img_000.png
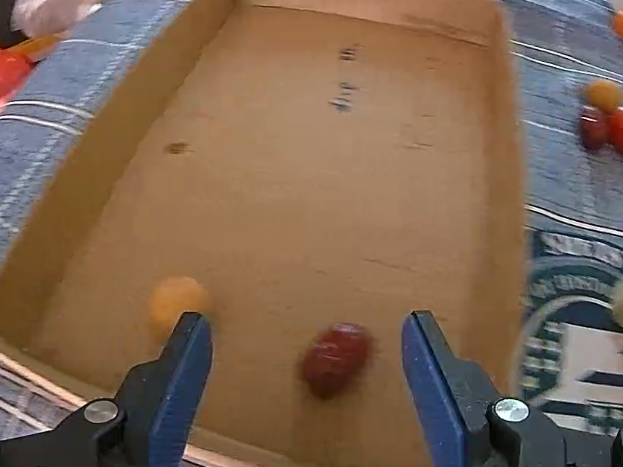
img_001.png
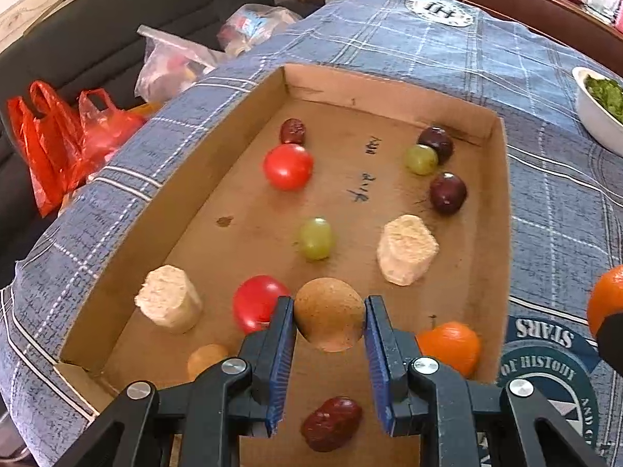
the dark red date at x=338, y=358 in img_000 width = 34 mm
